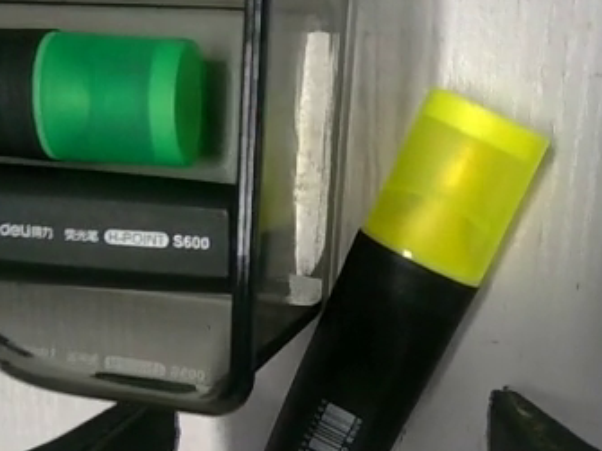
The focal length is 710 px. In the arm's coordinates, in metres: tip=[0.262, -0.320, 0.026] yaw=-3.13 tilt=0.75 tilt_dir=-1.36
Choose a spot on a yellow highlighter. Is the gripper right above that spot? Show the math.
Yellow highlighter: pixel (396, 320)
Going straight down, the gripper lands at: (330, 405)
Error right in the picture ≈ 0.013 m
Error up in the picture ≈ 0.019 m
Picture right, in the arm's axes = (cos(yaw), sin(yaw)) = (cos(-3.13), sin(-3.13)) = (-1.000, -0.012)
Picture up, in the arm's axes = (-sin(yaw), cos(yaw)) = (0.012, -1.000)
Move = error right · picture right + error up · picture up = 0.013 · (-1.000, -0.012) + 0.019 · (0.012, -1.000) = (-0.013, -0.019) m
Goal = tip + move = (0.262, -0.320) + (-0.013, -0.019) = (0.249, -0.339) m
Distance to move = √((-0.013)² + (-0.019)²) = 0.023 m
Lined up (within 0.02 m)? 0.023 ≥ 0.02, so no
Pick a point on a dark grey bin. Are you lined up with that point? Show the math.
Dark grey bin: pixel (252, 159)
Going straight down, the gripper lands at: (330, 405)
Error right in the picture ≈ 0.002 m
Error up in the picture ≈ 0.047 m
Picture right, in the arm's axes = (cos(yaw), sin(yaw)) = (cos(-3.13), sin(-3.13)) = (-1.000, -0.012)
Picture up, in the arm's axes = (-sin(yaw), cos(yaw)) = (0.012, -1.000)
Move = error right · picture right + error up · picture up = 0.002 · (-1.000, -0.012) + 0.047 · (0.012, -1.000) = (-0.001, -0.047) m
Goal = tip + move = (0.262, -0.320) + (-0.001, -0.047) = (0.261, -0.367) m
Distance to move = √((-0.001)² + (-0.047)²) = 0.047 m
Lined up (within 0.02 m)? 0.047 ≥ 0.02, so no
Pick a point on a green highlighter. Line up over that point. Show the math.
Green highlighter: pixel (27, 96)
Going straight down, the gripper lands at: (330, 405)
Error right in the picture ≈ -0.063 m
Error up in the picture ≈ 0.065 m
Picture right, in the arm's axes = (cos(yaw), sin(yaw)) = (cos(-3.13), sin(-3.13)) = (-1.000, -0.012)
Picture up, in the arm's axes = (-sin(yaw), cos(yaw)) = (0.012, -1.000)
Move = error right · picture right + error up · picture up = -0.063 · (-1.000, -0.012) + 0.065 · (0.012, -1.000) = (0.064, -0.064) m
Goal = tip + move = (0.262, -0.320) + (0.064, -0.064) = (0.326, -0.384) m
Distance to move = √(0.064² + (-0.064)²) = 0.091 m
Lined up before the move (within 0.02 m)? 0.091 ≥ 0.02, so no
